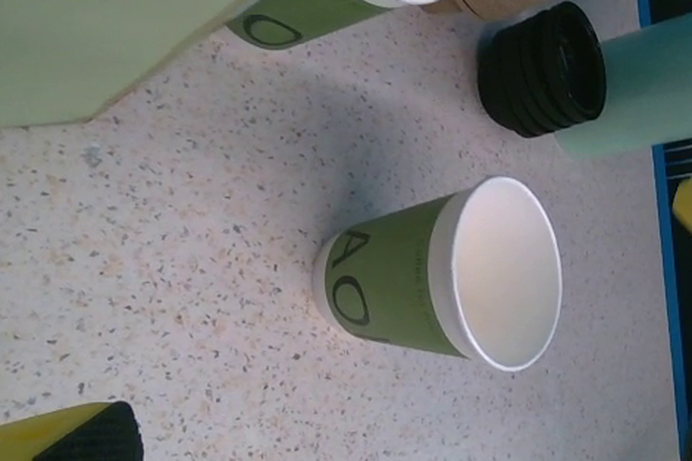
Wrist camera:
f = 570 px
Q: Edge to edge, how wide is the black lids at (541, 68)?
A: Approximately 10.5 centimetres
